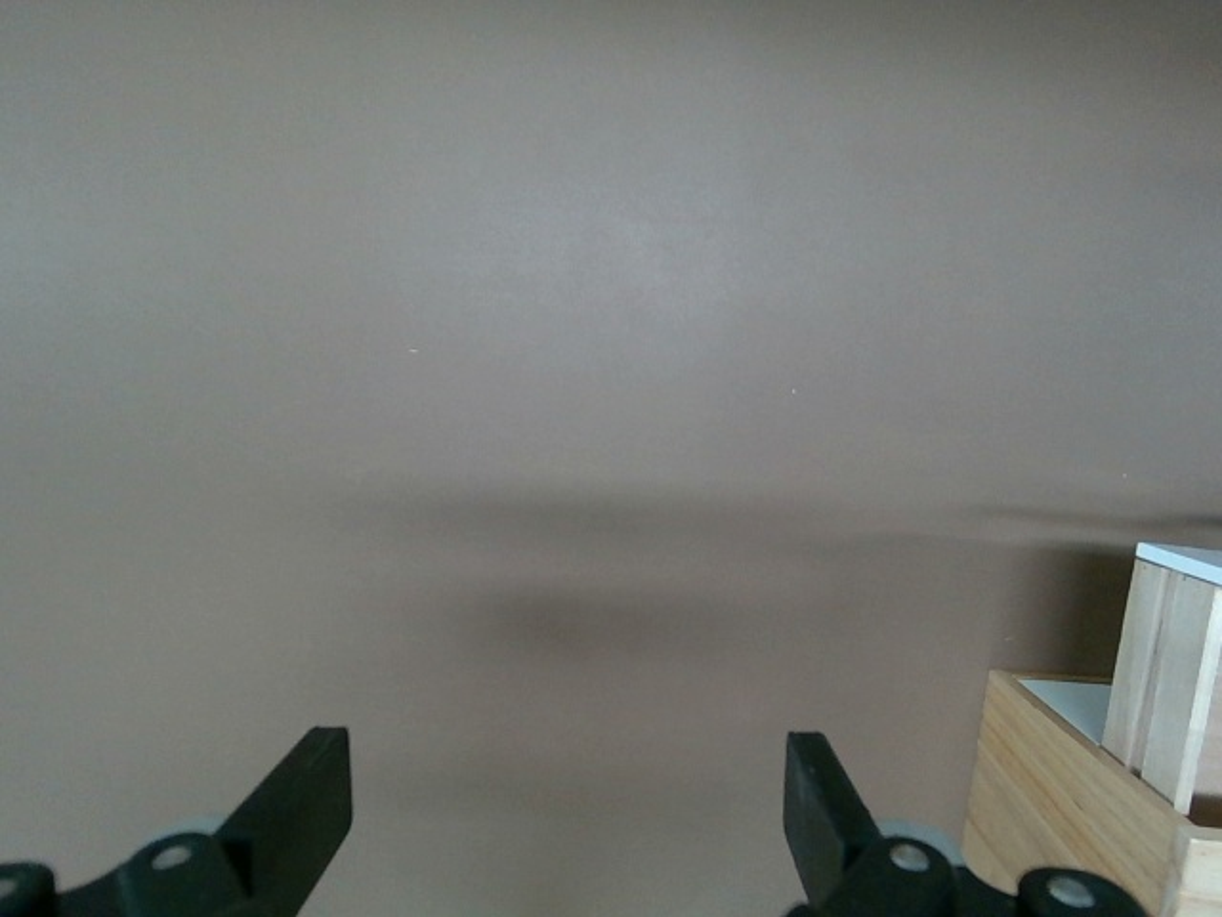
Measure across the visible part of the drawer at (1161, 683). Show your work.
Actual size ~ 13.6 cm
Edges: (1161, 545), (1161, 793)
Apparent size = 793 - 545 = 248 px
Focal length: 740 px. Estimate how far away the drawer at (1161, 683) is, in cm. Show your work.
Depth = focal length * actual size / apparent size = 740 * 13.6 / 248 = 40.6 cm
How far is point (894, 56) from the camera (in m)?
0.494
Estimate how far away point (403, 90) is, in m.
0.498
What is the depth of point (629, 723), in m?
0.574
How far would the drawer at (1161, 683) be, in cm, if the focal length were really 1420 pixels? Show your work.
Depth = focal length * actual size / apparent size = 1420 * 13.6 / 248 = 77.9 cm
